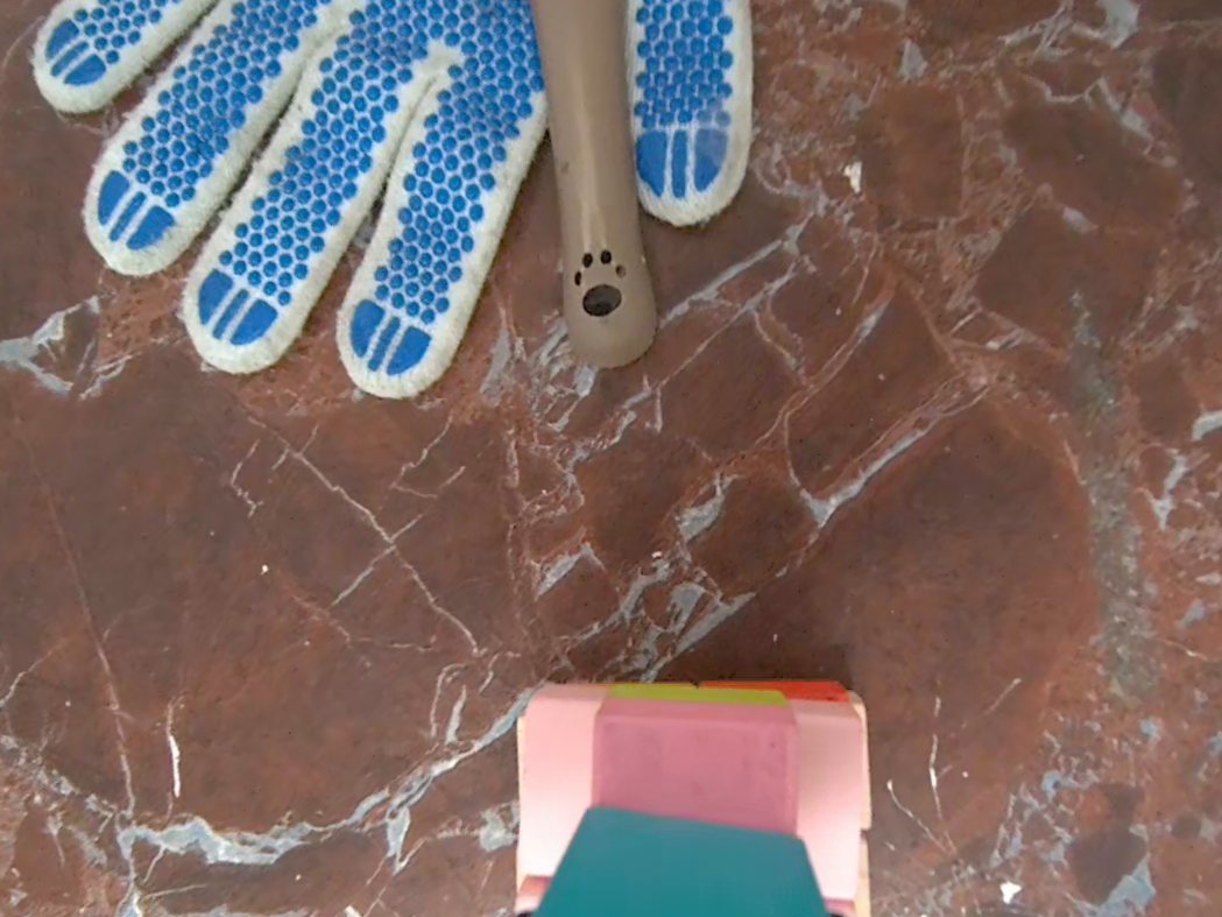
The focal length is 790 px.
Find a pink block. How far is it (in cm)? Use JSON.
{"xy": [703, 763], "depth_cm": 11.2}
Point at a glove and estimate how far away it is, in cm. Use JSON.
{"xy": [353, 69], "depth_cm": 18.8}
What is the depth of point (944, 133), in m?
0.187
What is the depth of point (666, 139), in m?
0.184
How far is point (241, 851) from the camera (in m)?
0.188
